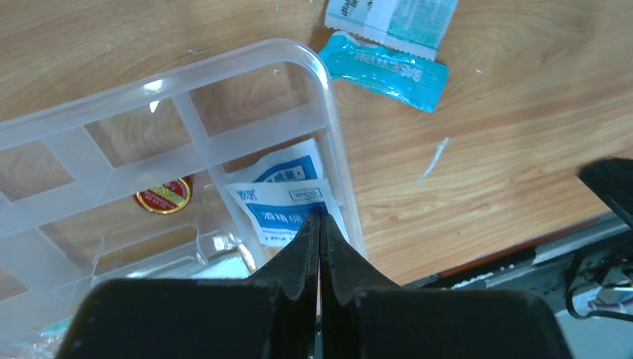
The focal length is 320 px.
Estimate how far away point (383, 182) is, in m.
0.197
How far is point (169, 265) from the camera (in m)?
0.158
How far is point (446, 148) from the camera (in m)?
0.197
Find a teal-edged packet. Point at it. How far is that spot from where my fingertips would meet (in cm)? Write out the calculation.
Where the fingertips would meet: pixel (319, 220), depth ≈ 14.9 cm
Teal-edged packet: pixel (392, 72), depth ≈ 15.5 cm
Forward = object depth - fingertip depth = 15.5 - 14.9 = 0.6 cm
Right of the fingertips ≈ 3.5 cm
Down from the fingertips ≈ -7.0 cm
Distance = sqrt(forward^2 + right^2 + down^2) = sqrt(0.6^2 + 3.5^2 + (-7.0)^2) = 7.8 cm
